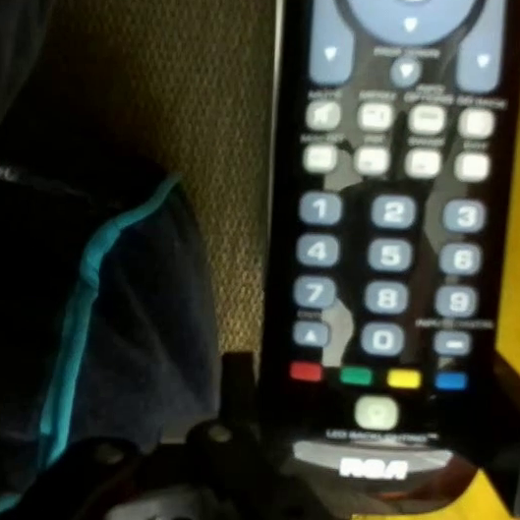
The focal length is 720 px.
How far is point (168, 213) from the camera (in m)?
0.21
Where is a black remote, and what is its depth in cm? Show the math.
Position in the image: (402, 13)
Edges: (270, 204), (506, 215)
Span in pixels = √((506 − 270)² + (215 − 204)²) = 236 px
Physical span ≈ 4.8 cm
Distance = focal length × physical span ÷ span in pixels = 720 × 4.8 ÷ 236 = 14.6 cm
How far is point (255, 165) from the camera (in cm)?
25.7
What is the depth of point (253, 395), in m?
0.14
